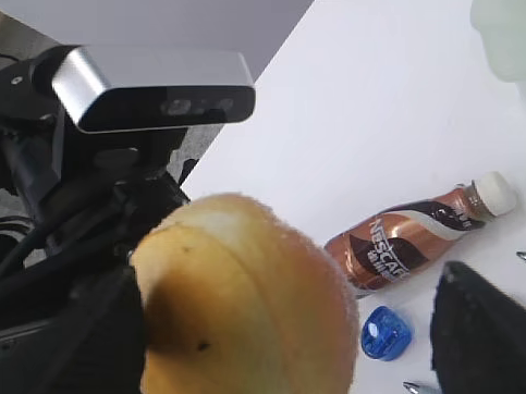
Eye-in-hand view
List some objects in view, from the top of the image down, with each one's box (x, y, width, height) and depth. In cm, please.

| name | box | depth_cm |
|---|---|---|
| brown plastic bottle | [326, 172, 190, 124] | 43.5 |
| blue bottle cap | [360, 306, 53, 55] | 44.6 |

